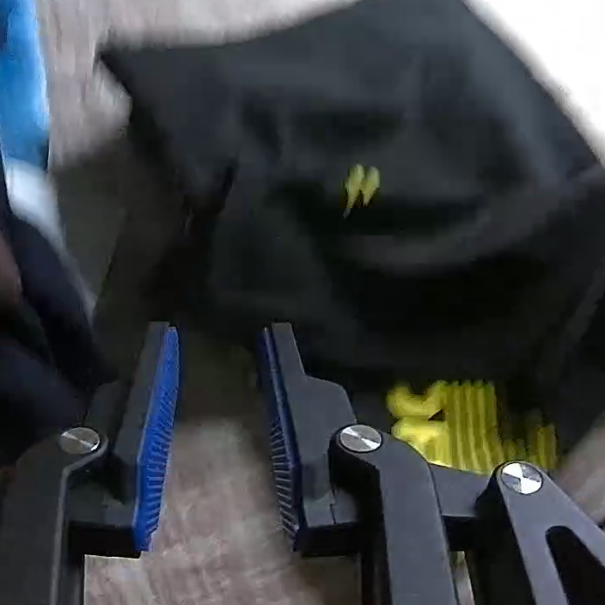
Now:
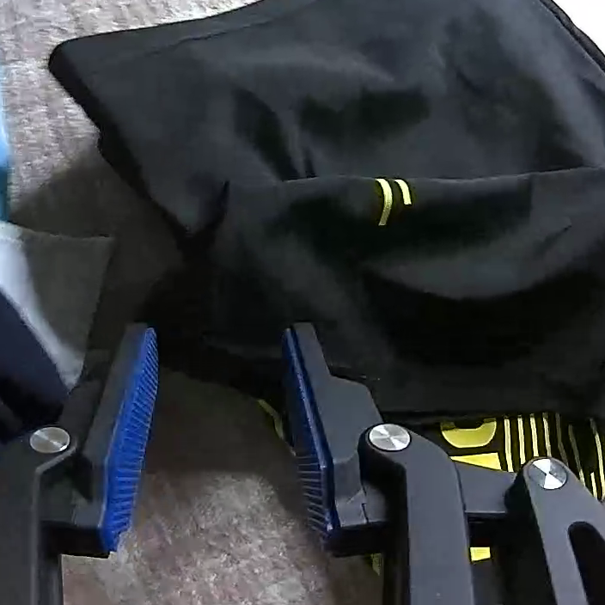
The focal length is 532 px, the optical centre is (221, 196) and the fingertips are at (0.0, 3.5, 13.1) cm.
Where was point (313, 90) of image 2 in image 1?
[308, 101]
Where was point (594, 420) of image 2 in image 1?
[539, 411]
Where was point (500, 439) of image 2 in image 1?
[441, 411]
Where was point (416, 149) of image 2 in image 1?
[384, 161]
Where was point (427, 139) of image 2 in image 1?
[394, 155]
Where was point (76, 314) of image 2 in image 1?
[93, 267]
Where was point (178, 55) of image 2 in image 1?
[203, 58]
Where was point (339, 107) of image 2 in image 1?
[324, 120]
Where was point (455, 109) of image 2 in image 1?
[420, 133]
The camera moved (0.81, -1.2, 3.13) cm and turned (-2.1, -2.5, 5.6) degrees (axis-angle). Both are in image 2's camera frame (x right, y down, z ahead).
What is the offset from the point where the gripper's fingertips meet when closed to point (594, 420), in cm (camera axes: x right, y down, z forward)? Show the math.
Same point in image 1: (539, 411)
Lens distortion: too large to triangulate
Depth by eye ≈ 14.1 cm
Right of the camera ≈ 13.2 cm
Down from the camera ≈ 7.9 cm
From the fingertips = (right, down, depth) − fingertips = (13.2, 7.9, 14.1) − (0.0, 3.5, 13.1) = (13.2, 4.4, 1.0) cm
Between the fingers? no
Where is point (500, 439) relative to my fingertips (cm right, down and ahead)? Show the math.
Same point in image 1: (441, 411)
Lens distortion: too large to triangulate
Depth by eye ≈ 13.8 cm
Right of the camera ≈ 8.8 cm
Down from the camera ≈ 7.6 cm
From the fingertips = (right, down, depth) − fingertips = (8.8, 7.6, 13.8) − (0.0, 3.5, 13.1) = (8.8, 4.1, 0.7) cm
Between the fingers? no
